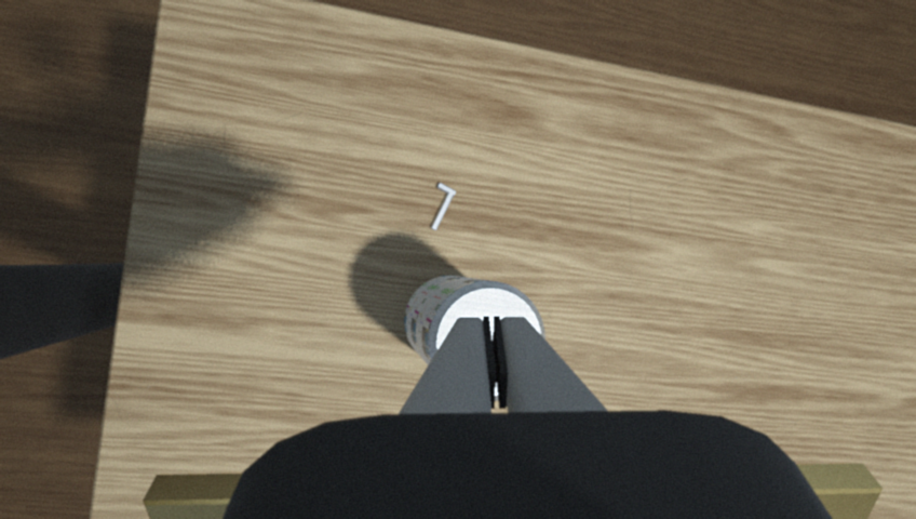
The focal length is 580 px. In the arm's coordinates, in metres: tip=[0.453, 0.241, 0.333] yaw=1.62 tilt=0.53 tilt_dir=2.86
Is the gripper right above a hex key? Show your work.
Hex key: at (444, 204)
Going straight down, the gripper lands at: (390, 284)
Offset right in the picture ≈ 0.040 m
Offset up in the picture ≈ 0.058 m
Picture right, in the arm's axes = (cos(yaw), sin(yaw)) = (cos(1.62), sin(1.62)) = (-0.049, 0.999)
Picture up, in the arm's axes = (-sin(yaw), cos(yaw)) = (-0.999, -0.049)
Move = offset right · picture right + offset up · picture up = 0.040 · (-0.049, 0.999) + 0.058 · (-0.999, -0.049) = (-0.060, 0.037) m
Target = tip + move = (0.453, 0.241) + (-0.060, 0.037) = (0.393, 0.278) m
Length of the move = √((-0.060)² + 0.037²) = 0.070 m
Lined up (within 0.02 m)? 0.070 ≥ 0.02, so no
